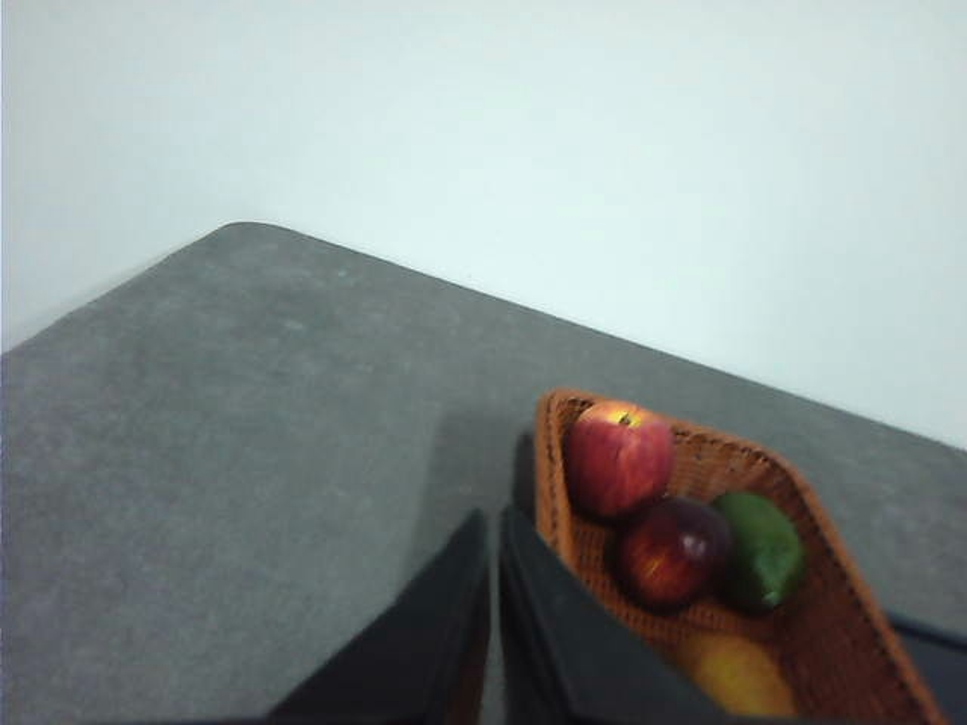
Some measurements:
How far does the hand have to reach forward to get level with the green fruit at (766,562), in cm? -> 22.2 centimetres
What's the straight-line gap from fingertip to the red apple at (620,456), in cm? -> 30.3 centimetres
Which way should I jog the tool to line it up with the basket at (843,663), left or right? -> right
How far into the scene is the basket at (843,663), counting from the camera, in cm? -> 35.9 centimetres
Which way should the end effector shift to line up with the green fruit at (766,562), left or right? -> right
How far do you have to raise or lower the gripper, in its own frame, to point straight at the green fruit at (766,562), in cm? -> down 17.2 centimetres
